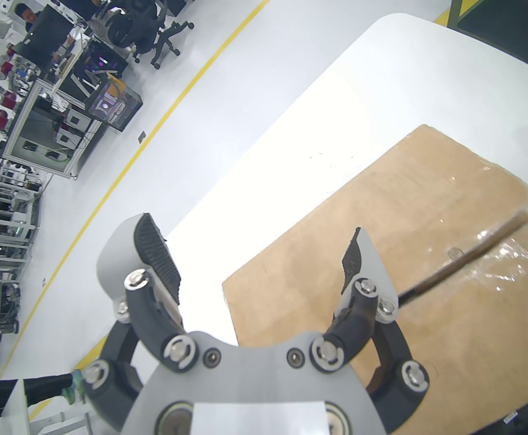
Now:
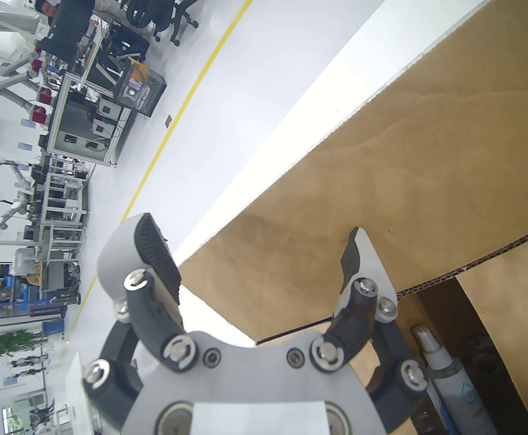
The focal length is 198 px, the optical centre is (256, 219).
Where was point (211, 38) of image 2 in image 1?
[191, 67]
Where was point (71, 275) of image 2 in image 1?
[9, 299]
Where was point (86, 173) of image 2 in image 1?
[39, 185]
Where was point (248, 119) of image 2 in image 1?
[224, 141]
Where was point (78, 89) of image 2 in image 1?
[45, 97]
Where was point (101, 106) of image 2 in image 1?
[70, 116]
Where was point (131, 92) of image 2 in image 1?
[104, 106]
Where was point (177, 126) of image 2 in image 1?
[151, 142]
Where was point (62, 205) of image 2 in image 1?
[8, 218]
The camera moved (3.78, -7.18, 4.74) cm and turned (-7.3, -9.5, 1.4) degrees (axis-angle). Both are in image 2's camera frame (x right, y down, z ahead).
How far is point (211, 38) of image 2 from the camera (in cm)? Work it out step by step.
Same point in image 1: (191, 67)
Lens distortion: too large to triangulate
Depth by eye ≈ 178.4 cm
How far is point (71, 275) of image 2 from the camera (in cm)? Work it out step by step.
Same point in image 1: (9, 299)
Lens distortion: too large to triangulate
Depth by eye ≈ 407.0 cm
